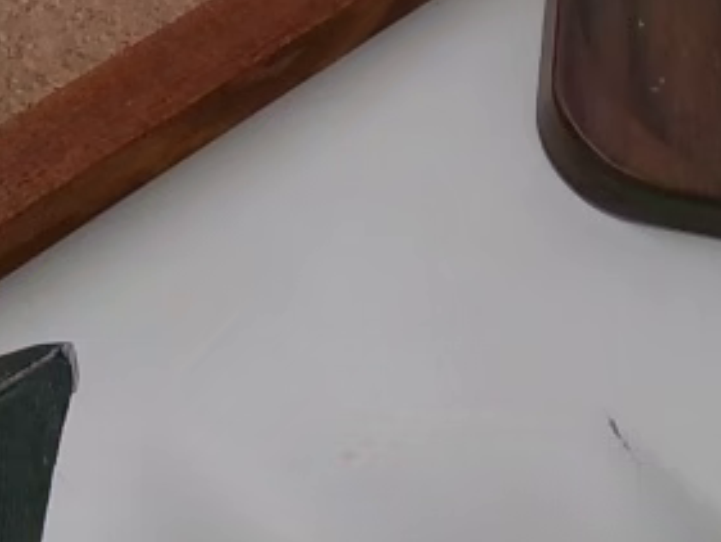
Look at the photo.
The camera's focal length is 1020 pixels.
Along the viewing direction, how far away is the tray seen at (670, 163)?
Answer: Depth: 190 millimetres.
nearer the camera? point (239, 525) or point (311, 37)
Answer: Point (239, 525) is the nearer one.
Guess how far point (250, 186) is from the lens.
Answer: The depth is 187 millimetres.
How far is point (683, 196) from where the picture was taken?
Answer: 188 millimetres or so.
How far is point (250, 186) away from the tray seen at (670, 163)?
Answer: 78 millimetres or so.
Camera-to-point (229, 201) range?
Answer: It's roughly 185 millimetres from the lens.
